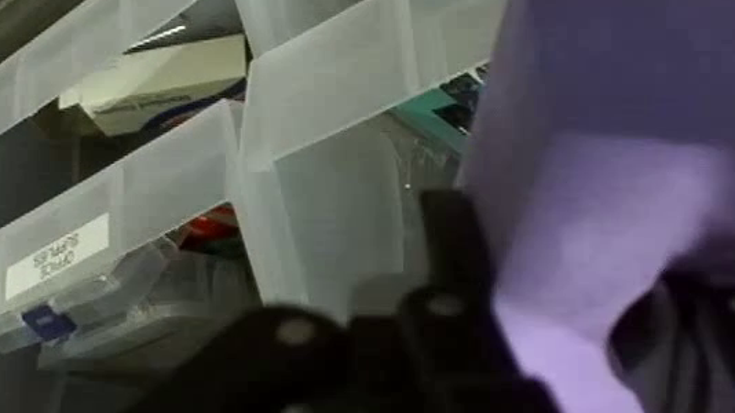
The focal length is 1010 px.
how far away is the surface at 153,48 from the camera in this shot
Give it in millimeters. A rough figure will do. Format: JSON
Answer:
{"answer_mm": 616}
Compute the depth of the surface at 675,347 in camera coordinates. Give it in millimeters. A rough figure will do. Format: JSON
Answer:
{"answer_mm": 140}
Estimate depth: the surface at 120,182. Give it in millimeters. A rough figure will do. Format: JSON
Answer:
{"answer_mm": 478}
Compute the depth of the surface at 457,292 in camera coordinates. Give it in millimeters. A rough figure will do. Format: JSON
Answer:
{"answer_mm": 130}
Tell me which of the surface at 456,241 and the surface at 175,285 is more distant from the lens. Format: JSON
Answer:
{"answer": "surface at 175,285"}
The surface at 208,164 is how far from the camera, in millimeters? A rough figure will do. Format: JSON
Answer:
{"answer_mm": 437}
